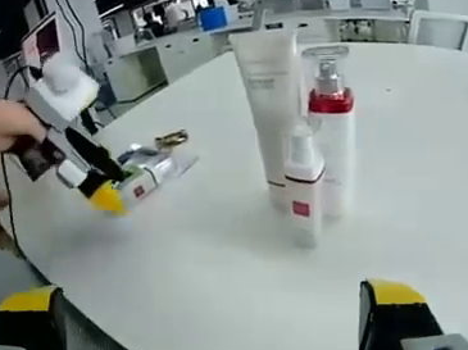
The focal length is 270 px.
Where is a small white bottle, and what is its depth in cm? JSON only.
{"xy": [304, 159], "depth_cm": 19.3}
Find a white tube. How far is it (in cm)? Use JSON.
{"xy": [267, 53], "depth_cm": 21.0}
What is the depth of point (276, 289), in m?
0.215
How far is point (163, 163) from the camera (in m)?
0.423
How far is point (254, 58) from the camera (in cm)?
21.9
